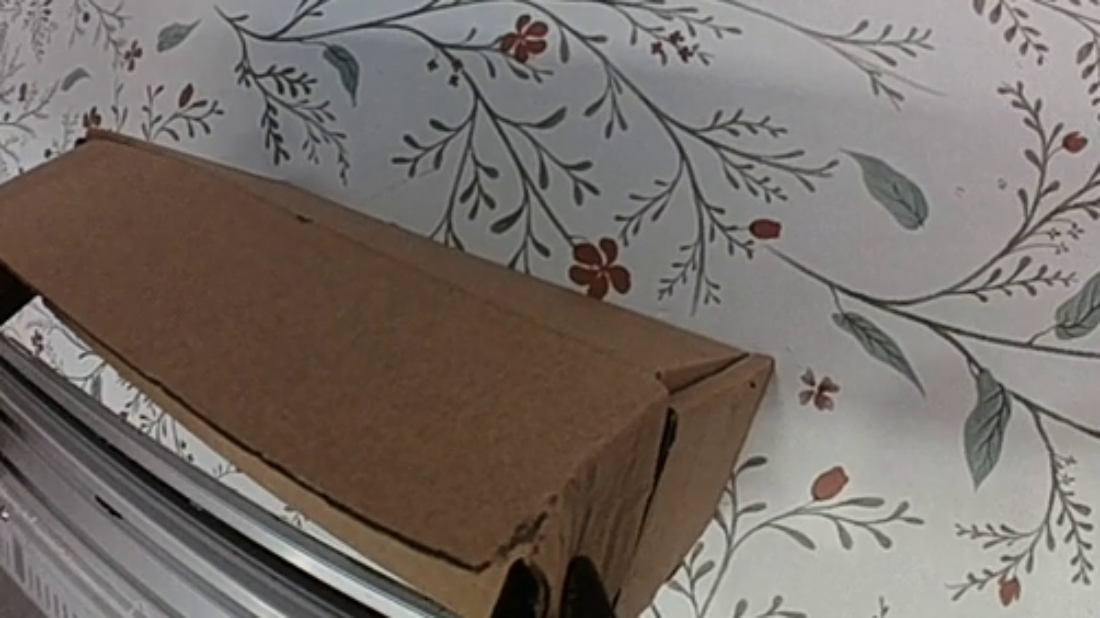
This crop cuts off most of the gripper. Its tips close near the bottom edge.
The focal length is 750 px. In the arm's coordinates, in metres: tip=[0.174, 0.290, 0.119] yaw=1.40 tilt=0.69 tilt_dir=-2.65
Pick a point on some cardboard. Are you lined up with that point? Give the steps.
Cardboard: at (463, 415)
Spot straight below the gripper: (640, 512)
Error right in the image: about -0.015 m
Error up in the image: about 0.023 m
Image right, in the arm's axes = (cos(yaw), sin(yaw)) = (cos(1.40), sin(1.40)) = (0.170, 0.985)
Image up, in the arm's axes = (-sin(yaw), cos(yaw)) = (-0.985, 0.170)
Move = error right * image right + error up * image up = -0.015 * (0.170, 0.985) + 0.023 * (-0.985, 0.170) = (-0.025, -0.011) m
New position = tip + move = (0.174, 0.290) + (-0.025, -0.011) = (0.149, 0.279) m
Length of the move = sqrt((-0.025)^2 + (-0.011)^2) = 0.027 m
Lined up (within 0.02 m)? 0.027 >= 0.02, so no
